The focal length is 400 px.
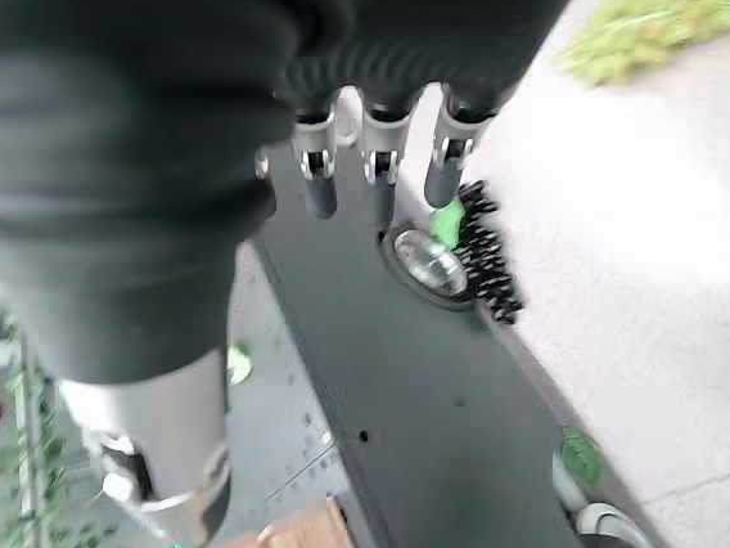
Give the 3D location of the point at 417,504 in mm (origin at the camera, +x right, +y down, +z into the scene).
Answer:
(47, 207, 358)

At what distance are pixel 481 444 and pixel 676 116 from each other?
48.4cm

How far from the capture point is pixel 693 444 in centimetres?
53.4

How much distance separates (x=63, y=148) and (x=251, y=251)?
45.9 centimetres

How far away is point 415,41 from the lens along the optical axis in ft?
0.248

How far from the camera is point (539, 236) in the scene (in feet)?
2.322

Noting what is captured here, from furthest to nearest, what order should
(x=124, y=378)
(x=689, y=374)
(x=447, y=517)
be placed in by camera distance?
(x=689, y=374) > (x=447, y=517) > (x=124, y=378)

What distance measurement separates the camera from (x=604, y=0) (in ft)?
2.067

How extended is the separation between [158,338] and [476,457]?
458mm

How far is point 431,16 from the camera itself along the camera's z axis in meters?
0.071

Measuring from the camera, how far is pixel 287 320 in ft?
1.390

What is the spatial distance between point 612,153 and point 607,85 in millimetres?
99

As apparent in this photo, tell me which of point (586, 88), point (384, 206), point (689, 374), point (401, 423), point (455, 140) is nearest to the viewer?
point (455, 140)

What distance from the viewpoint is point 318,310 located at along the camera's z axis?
1.522ft

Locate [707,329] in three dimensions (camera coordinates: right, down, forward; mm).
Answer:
(417, 70, 534)

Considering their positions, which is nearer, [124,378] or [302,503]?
[124,378]

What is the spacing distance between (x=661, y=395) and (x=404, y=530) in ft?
1.404

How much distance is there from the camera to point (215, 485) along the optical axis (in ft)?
0.271

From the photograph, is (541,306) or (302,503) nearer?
(302,503)

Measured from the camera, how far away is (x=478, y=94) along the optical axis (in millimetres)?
105

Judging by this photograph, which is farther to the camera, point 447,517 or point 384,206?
point 447,517

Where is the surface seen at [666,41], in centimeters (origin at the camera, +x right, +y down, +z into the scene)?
(36.7, -28.3, 55.2)

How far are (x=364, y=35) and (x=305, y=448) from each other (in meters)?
0.378
